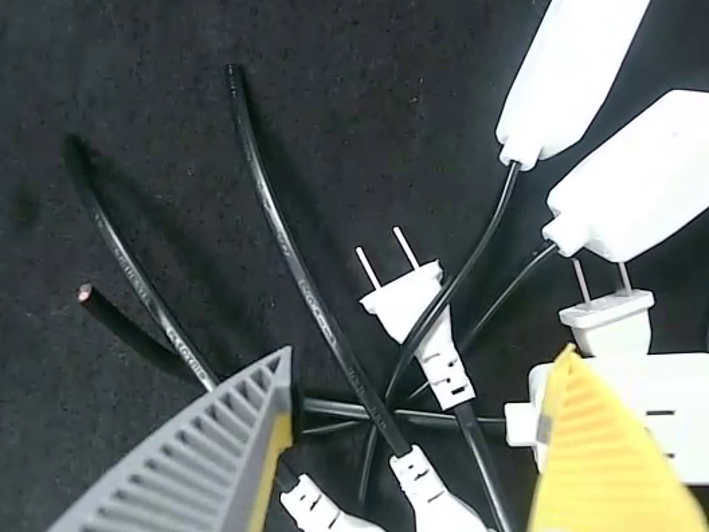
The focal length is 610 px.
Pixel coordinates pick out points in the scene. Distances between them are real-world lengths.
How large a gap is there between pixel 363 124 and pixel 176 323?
8.2 centimetres

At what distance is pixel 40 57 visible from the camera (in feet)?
0.616

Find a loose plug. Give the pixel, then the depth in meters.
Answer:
(398, 289), 0.170 meters

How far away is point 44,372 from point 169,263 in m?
0.049

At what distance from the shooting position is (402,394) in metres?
0.179

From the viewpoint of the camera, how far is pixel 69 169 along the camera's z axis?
7.22 inches

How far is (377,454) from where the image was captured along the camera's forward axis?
0.589 feet

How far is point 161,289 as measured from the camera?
0.598 feet

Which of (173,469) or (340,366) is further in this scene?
(340,366)

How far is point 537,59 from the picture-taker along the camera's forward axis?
0.166 meters

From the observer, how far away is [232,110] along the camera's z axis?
186 millimetres

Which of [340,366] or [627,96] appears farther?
[627,96]

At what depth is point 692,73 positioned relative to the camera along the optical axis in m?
0.192

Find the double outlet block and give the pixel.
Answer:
(646,415)

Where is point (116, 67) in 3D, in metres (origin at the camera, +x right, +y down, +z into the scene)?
(-0.074, -0.061, 0.188)

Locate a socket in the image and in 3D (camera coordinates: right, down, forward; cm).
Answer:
(659, 173), at (7.9, -2.4, 16.3)

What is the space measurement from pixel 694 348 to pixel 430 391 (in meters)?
0.079

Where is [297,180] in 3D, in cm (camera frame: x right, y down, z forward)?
(-1.7, -2.6, 18.6)

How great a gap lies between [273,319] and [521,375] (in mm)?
75
